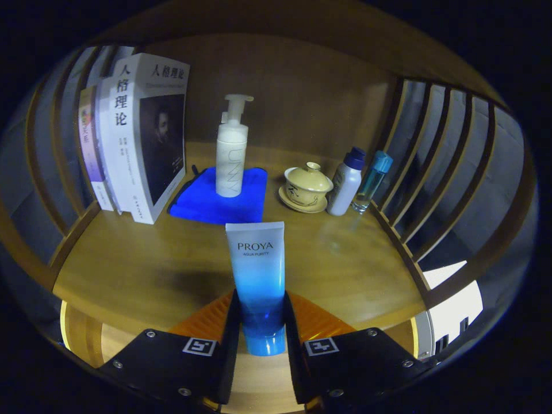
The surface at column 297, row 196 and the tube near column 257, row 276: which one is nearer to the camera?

Looks like the tube near column 257, row 276.

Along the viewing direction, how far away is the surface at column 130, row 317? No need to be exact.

It's roughly 0.11 meters from the lens.

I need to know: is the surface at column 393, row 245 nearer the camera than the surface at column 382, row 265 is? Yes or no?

no

